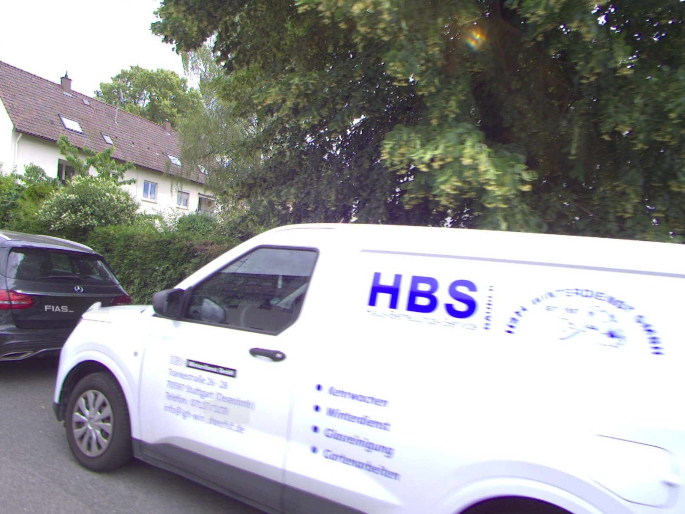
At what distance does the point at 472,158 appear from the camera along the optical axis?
2.50 metres

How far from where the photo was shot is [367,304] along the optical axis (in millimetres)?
2116

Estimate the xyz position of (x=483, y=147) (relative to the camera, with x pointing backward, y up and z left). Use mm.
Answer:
(-2611, 638, -865)

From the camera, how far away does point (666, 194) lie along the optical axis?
3.60 metres

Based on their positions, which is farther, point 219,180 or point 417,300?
point 219,180

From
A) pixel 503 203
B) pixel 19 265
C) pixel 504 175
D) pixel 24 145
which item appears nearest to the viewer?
pixel 504 175

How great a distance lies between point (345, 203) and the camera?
585cm

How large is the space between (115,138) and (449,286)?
1330 inches

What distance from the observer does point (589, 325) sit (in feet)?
5.54

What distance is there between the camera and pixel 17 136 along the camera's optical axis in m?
23.6

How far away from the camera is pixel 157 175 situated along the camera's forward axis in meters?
31.9

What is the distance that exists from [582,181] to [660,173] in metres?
0.73

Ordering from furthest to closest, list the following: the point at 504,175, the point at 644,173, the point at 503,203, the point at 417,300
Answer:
1. the point at 644,173
2. the point at 503,203
3. the point at 504,175
4. the point at 417,300

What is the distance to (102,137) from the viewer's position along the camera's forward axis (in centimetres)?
2899

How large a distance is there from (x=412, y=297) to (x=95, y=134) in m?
32.8

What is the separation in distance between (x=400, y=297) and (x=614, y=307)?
2.92 feet

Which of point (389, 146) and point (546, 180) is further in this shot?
point (546, 180)

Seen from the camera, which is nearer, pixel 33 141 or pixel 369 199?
pixel 369 199

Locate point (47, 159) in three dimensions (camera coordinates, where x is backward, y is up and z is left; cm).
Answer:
(-2503, 560, 1755)

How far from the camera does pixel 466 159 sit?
8.58 ft

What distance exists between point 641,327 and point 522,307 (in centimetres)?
42

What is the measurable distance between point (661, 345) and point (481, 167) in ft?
5.09

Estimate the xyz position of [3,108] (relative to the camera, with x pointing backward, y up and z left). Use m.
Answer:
(-24.01, 8.13, 19.33)
